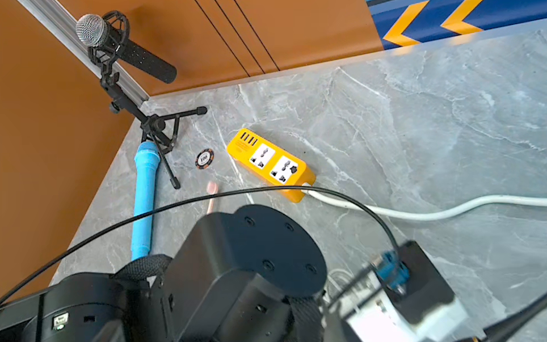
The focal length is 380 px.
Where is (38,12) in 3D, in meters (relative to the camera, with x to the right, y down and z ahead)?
(-0.498, -0.312, 0.723)

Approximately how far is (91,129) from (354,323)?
0.78 meters

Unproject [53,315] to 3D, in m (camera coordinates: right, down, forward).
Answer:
(-0.118, 0.071, 0.199)

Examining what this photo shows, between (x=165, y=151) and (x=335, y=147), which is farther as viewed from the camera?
(x=165, y=151)

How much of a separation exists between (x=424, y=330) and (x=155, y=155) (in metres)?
0.59

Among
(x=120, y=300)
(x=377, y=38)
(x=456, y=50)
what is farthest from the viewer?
(x=377, y=38)

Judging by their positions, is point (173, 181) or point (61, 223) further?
point (61, 223)

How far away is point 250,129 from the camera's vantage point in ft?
2.22

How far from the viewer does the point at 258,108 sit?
69.5 cm

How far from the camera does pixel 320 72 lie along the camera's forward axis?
66.7 cm

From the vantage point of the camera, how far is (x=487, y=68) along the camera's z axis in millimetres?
521

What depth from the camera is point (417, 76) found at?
1.853ft

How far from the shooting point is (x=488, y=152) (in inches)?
18.39

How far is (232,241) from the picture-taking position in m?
0.19

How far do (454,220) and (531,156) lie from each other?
4.05 inches

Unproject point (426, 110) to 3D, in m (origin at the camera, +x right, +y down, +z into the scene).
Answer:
(0.200, -0.079, 0.531)

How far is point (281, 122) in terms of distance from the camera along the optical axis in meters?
0.65

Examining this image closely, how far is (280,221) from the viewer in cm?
22.9

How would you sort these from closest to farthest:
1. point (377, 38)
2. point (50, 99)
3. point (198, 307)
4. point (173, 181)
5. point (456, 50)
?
point (198, 307)
point (456, 50)
point (377, 38)
point (173, 181)
point (50, 99)

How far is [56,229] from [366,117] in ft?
2.19

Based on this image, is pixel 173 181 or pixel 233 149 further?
pixel 173 181

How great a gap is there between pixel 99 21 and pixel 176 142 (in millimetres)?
253

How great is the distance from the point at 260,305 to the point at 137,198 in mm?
544
